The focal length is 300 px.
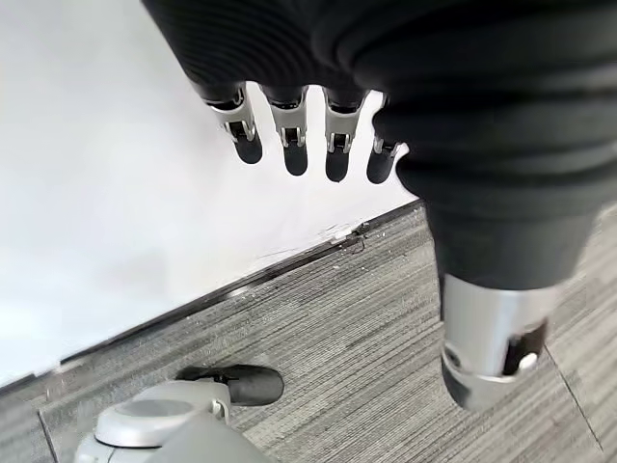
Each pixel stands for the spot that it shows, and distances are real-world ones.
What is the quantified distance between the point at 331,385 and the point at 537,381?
458 millimetres

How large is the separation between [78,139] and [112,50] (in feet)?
0.17

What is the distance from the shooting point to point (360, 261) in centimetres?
65.0

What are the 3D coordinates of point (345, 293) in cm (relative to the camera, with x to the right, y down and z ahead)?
(6.4, 9.4, 62.7)

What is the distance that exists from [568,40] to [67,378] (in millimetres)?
694

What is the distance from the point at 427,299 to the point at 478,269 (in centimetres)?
64.0

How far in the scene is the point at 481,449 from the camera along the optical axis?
59.8 cm

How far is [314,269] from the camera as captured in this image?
62.8cm

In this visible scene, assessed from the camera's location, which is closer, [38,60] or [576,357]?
[38,60]

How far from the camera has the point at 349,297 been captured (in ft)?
2.05

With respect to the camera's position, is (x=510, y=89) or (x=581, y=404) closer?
(x=510, y=89)

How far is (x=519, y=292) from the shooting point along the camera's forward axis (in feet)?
0.20

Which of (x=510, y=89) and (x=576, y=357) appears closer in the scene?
(x=510, y=89)

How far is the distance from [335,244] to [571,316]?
0.59m

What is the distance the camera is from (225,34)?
68 mm

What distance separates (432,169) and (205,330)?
1.899 feet

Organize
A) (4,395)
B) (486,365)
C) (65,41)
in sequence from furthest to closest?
(4,395) → (65,41) → (486,365)

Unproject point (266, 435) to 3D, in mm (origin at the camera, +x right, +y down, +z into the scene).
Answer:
(-85, 331, 538)

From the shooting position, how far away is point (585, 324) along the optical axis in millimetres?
717

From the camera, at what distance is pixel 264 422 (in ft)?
1.78

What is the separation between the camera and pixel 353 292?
0.63 metres

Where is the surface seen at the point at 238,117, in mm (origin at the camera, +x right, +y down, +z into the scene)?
(-31, -54, 125)

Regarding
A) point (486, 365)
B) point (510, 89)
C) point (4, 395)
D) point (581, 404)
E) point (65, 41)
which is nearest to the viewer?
point (510, 89)
